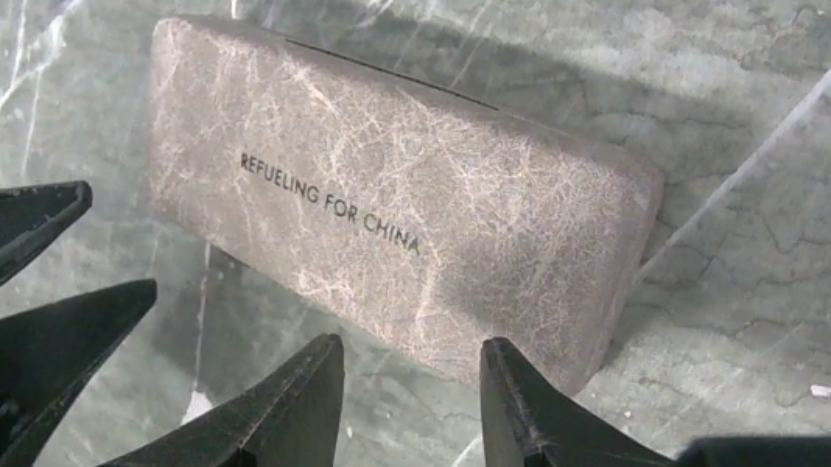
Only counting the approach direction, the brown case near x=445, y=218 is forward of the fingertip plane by 0.032 meters.
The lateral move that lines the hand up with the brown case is 0.008 meters to the right.
